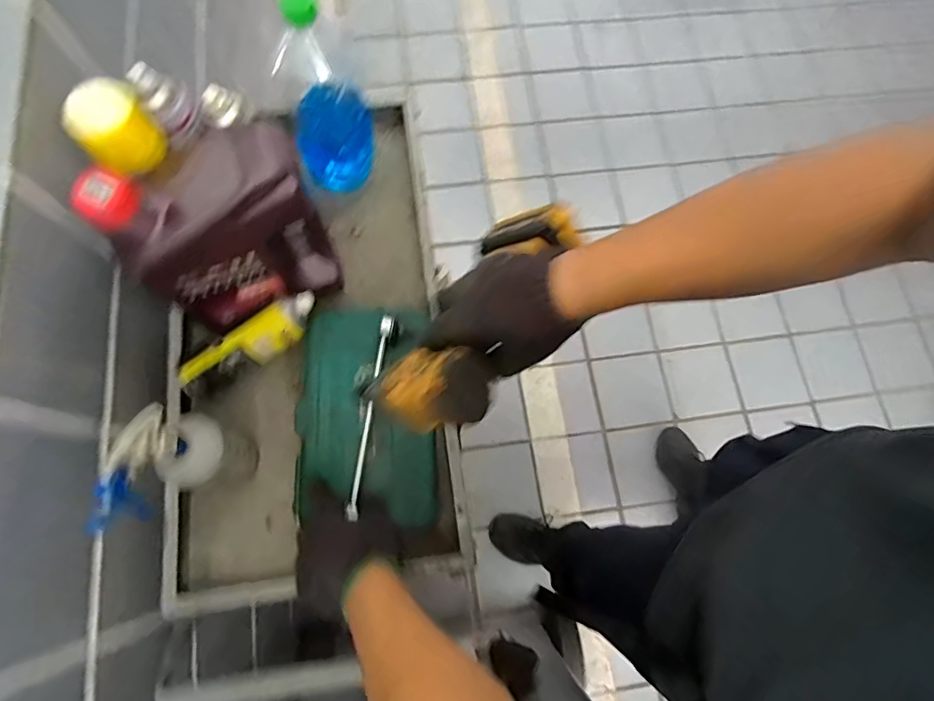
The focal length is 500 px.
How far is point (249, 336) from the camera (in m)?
0.61
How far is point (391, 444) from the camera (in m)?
0.62
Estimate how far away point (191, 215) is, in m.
0.52
